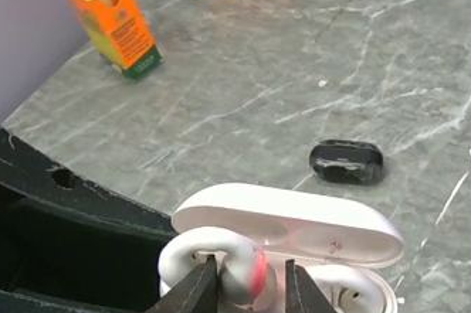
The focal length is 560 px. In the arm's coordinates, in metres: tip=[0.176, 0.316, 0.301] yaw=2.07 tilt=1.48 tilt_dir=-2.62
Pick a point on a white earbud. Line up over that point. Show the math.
White earbud: pixel (247, 276)
Where the gripper would land: (248, 278)
Gap right in the picture: about 0.000 m
Gap up in the picture: about -0.001 m
Picture right, in the arm's axes = (cos(yaw), sin(yaw)) = (cos(2.07), sin(2.07)) = (-0.479, 0.878)
Picture up, in the arm's axes = (-sin(yaw), cos(yaw)) = (-0.878, -0.479)
Move = gap right * picture right + gap up * picture up = 0.000 * (-0.479, 0.878) + (-0.001) * (-0.878, -0.479) = (0.001, 0.000) m
Target = tip + move = (0.176, 0.316) + (0.001, 0.000) = (0.177, 0.316) m
Distance to move = sqrt(0.001^2 + 0.000^2) = 0.001 m
Lined up to begin with (within 0.02 m)? 0.001 < 0.02, so yes
